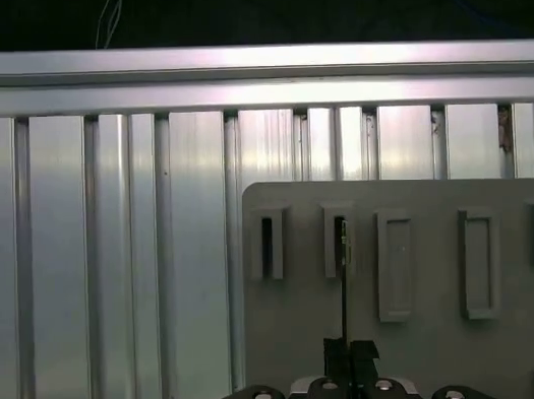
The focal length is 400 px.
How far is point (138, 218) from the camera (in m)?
0.229
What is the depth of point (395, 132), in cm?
23.2
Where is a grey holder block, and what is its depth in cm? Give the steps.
Position in the image: (478, 221)
Opposite edges: (478, 208), (481, 318)
Apparent size = sqrt((481 - 478)^2 + (318 - 208)^2) = 110 px
True size ≈ 5.9 cm
Distance = focal length * true size / apparent size = 400 * 5.9 / 110 = 21.5 cm
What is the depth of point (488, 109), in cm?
23.4
